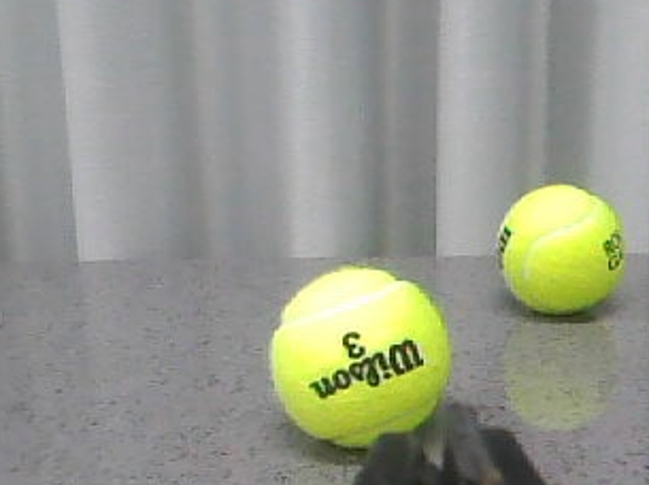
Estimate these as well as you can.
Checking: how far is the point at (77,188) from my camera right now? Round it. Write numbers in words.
Sixty-eight centimetres.
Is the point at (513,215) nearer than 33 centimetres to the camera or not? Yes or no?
No.
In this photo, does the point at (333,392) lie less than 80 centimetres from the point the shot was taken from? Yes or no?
Yes.
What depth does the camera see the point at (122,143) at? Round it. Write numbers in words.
Sixty-nine centimetres.
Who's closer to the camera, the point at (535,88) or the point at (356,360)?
The point at (356,360).
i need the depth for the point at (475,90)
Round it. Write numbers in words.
Sixty-five centimetres.
